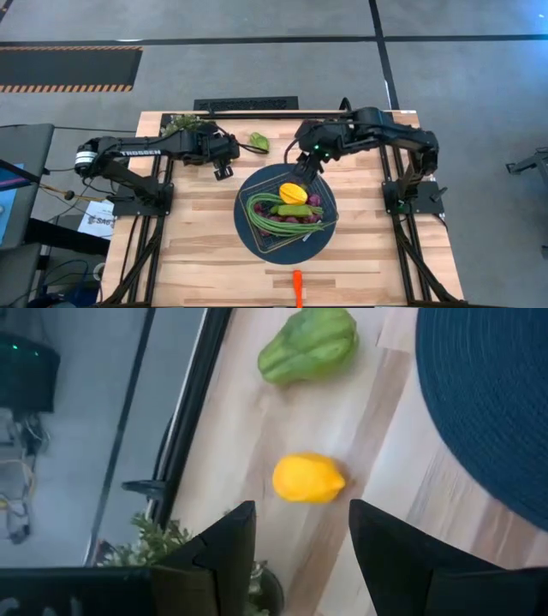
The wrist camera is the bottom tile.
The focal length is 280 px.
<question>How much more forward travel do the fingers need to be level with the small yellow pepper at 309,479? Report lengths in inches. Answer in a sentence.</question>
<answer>Along where the gripper points, the separation between its tips and the small yellow pepper at 309,479 is 5.3 inches.</answer>
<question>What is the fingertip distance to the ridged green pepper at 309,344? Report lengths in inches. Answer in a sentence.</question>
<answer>Measured at the fingertips, my distance to the ridged green pepper at 309,344 is 7.2 inches.</answer>
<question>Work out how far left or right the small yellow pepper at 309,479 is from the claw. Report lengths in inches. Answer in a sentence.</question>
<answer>The left/right displacement of the small yellow pepper at 309,479 relative to the tool tip is 0.7 inches right.</answer>
